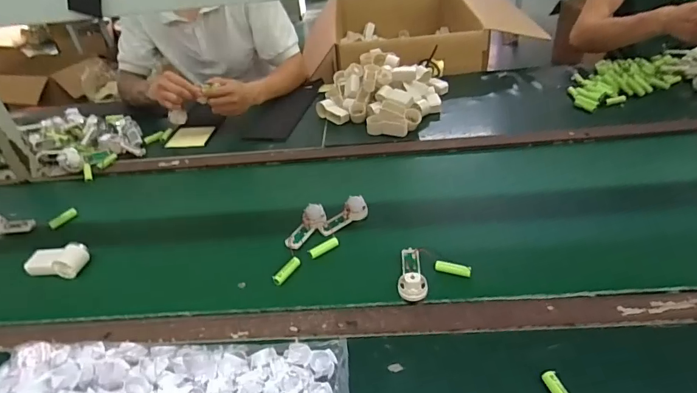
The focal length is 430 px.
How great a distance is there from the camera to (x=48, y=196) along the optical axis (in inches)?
35.92

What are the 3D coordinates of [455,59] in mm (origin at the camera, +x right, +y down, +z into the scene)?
(310, -397, 1244)

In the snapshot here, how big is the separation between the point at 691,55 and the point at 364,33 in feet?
3.653

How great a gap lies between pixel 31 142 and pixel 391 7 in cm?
131.3

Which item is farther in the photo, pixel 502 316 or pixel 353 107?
pixel 353 107

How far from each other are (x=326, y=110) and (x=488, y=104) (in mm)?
398

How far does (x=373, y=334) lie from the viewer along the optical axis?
0.546m

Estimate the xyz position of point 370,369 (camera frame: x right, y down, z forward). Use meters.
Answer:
(0.025, 0.200, 0.496)

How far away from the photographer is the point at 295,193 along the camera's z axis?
85.7cm

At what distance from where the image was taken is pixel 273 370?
483 millimetres

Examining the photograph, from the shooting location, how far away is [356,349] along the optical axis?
504 mm

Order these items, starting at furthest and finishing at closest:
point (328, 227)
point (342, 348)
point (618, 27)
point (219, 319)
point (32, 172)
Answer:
point (618, 27), point (32, 172), point (328, 227), point (219, 319), point (342, 348)

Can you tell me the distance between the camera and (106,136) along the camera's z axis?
3.371 ft

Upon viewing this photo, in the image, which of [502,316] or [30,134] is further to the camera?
[30,134]

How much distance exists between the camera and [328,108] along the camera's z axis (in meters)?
1.030

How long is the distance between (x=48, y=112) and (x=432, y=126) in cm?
210.5

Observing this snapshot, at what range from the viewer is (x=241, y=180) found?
0.875m

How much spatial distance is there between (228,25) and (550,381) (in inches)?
45.79

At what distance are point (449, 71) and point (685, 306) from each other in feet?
2.926

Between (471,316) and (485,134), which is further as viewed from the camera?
(485,134)

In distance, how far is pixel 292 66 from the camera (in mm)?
1230

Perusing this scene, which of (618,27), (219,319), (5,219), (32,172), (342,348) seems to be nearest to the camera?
(342,348)

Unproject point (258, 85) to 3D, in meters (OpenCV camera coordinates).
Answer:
(-0.225, -0.277, 1.069)
